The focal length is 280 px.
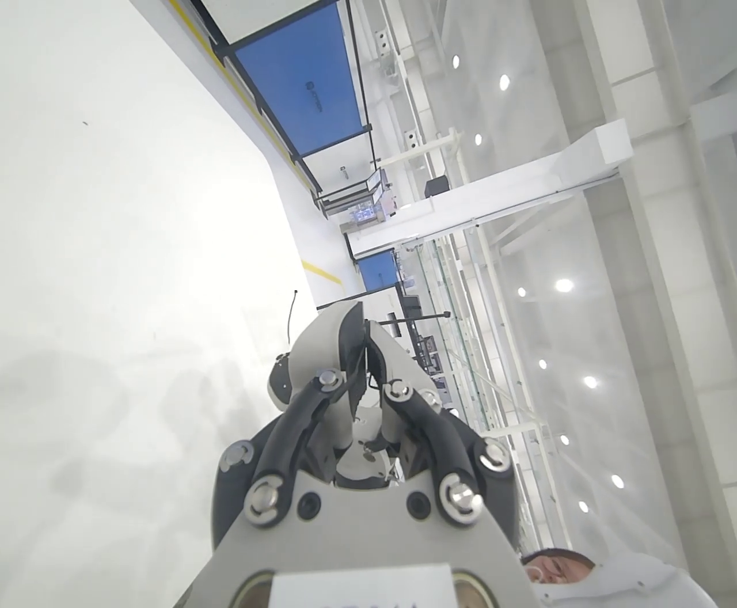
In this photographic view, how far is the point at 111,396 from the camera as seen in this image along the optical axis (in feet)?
0.55

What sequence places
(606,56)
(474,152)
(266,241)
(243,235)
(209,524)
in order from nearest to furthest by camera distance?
(209,524), (243,235), (266,241), (606,56), (474,152)

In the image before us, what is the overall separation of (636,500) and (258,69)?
5564 millimetres

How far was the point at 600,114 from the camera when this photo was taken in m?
2.34

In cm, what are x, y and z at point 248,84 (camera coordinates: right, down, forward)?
(-81.9, -166.6, 178.5)

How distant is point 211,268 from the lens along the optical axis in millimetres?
302

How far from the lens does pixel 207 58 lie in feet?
4.73

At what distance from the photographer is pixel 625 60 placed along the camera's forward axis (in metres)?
2.00

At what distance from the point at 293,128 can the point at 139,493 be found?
2.82m

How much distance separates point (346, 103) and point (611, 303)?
328.9 cm

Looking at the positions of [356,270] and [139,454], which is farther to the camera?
[356,270]

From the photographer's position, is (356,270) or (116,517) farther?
(356,270)

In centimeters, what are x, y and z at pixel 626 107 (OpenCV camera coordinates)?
(216.8, -179.6, 205.0)

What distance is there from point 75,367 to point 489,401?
225.81 inches

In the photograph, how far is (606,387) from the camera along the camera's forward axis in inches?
119.14

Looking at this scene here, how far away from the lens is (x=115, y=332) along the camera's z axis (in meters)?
0.18

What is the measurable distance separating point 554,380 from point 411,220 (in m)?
3.16

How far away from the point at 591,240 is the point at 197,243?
373.3 cm

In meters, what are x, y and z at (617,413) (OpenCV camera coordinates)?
(2.926, 1.054, 2.948)

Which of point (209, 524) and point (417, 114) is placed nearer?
point (209, 524)

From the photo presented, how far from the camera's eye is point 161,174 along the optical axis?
0.880 ft

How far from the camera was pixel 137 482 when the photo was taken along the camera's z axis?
0.544ft

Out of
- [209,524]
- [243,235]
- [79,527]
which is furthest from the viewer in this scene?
[243,235]
